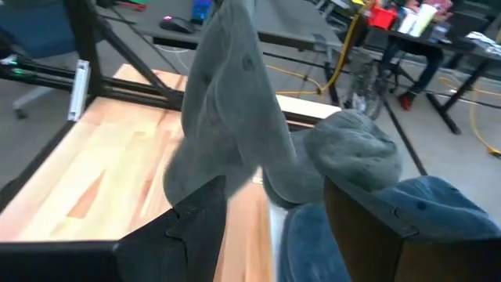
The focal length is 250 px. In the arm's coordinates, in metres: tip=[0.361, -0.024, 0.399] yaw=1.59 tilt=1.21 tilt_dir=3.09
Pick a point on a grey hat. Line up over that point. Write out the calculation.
Grey hat: at (352, 151)
Spot straight below the gripper: below the image
Gap right in the image ≈ 0.177 m
Gap up in the image ≈ 0.222 m
Image right, in the arm's axes = (cos(yaw), sin(yaw)) = (cos(1.59), sin(1.59)) = (-0.019, 1.000)
Image up, in the arm's axes = (-sin(yaw), cos(yaw)) = (-1.000, -0.019)
Move = gap right * image right + gap up * image up = 0.177 * (-0.019, 1.000) + 0.222 * (-1.000, -0.019) = (-0.225, 0.173) m
Goal = tip + move = (0.361, -0.024) + (-0.225, 0.173) = (0.136, 0.149) m
Length of the move = sqrt((-0.225)^2 + 0.173^2) = 0.284 m
Lined up to begin with (within 0.02 m)? 0.284 >= 0.02, so no
